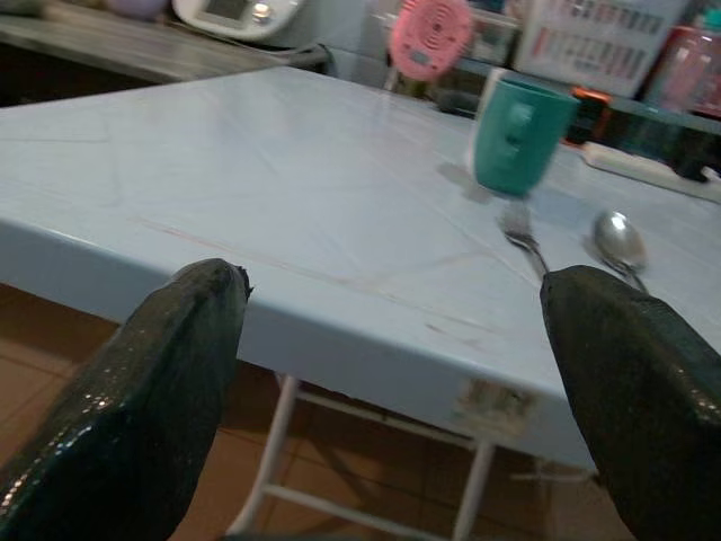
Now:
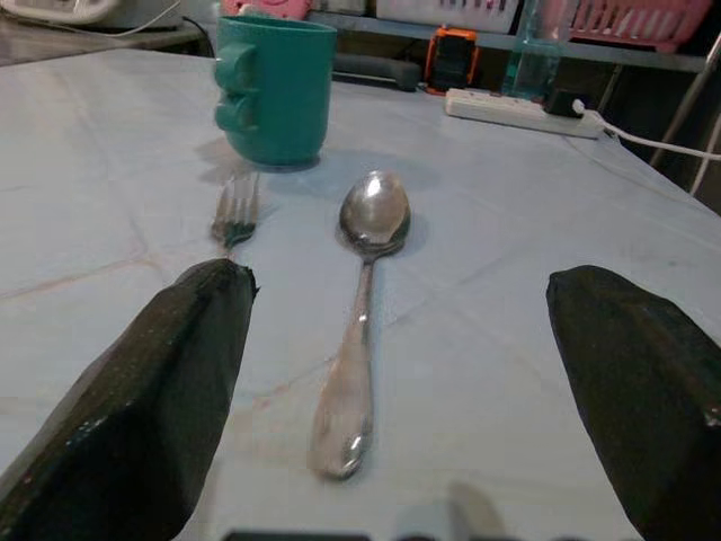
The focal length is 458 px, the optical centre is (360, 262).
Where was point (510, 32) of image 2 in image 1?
[636, 98]
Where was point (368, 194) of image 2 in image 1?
[619, 228]
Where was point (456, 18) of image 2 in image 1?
[588, 80]
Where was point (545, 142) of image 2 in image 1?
[679, 201]
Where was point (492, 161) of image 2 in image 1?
[652, 212]
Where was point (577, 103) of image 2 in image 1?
[708, 170]
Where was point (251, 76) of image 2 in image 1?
[528, 128]
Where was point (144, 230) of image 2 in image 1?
[465, 231]
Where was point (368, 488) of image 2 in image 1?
out of view
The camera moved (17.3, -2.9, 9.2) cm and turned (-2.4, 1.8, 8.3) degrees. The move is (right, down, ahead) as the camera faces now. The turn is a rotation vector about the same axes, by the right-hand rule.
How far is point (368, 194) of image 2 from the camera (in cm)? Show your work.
Same point in image 1: (619, 228)
Lens distortion: small
Corrected for the turn = (619, 228) rotated by (2.4, -1.8, -8.3) degrees = (593, 174)
Shift in x = 593 - 368 = 225 px
Pixels from centre = 593 - 360 = 233 px
Depth = (focal length * move right - pixels from centre * move ahead) / shift = (458 * 17.3 - 233 * 9.2) / 225 = (7923.4 - 2143.6) / 225 = 5779.8 / 225 = 25.7 cm
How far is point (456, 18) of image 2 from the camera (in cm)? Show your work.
Same point in image 1: (588, 80)
Lens distortion: small
Corrected for the turn = (588, 80) rotated by (2.4, -1.8, -8.3) degrees = (545, 30)
Shift in x = 545 - 456 = 89 px
Pixels from centre = 545 - 360 = 185 px
Depth = (focal length * move right - pixels from centre * move ahead) / shift = (458 * 17.3 - 185 * 9.2) / 89 = (7923.4 - 1702) / 89 = 6221.4 / 89 = 69.9 cm
